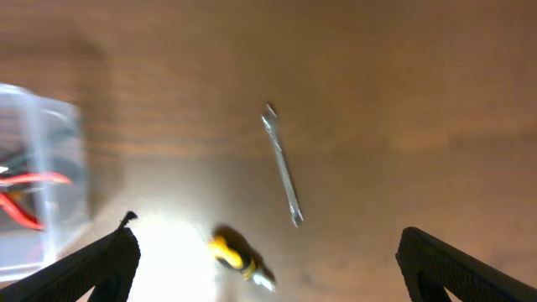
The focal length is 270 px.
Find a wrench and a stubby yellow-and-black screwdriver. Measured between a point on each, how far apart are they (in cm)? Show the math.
Wrench: pixel (269, 117), depth ~ 37.3 cm
Stubby yellow-and-black screwdriver: pixel (236, 259), depth ~ 35.9 cm
Gap across the image ~ 19.5 cm
Depth gap = 37.3 - 35.9 = 1.4 cm
Distance = sqrt(gap across the image**2 + depth gap**2) = sqrt(19.5**2 + 1.4**2) = 19.6 cm
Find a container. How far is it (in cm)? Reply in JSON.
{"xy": [39, 129], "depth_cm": 33.8}
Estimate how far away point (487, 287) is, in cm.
5.9
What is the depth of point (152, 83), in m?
0.35
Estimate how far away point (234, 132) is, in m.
0.37
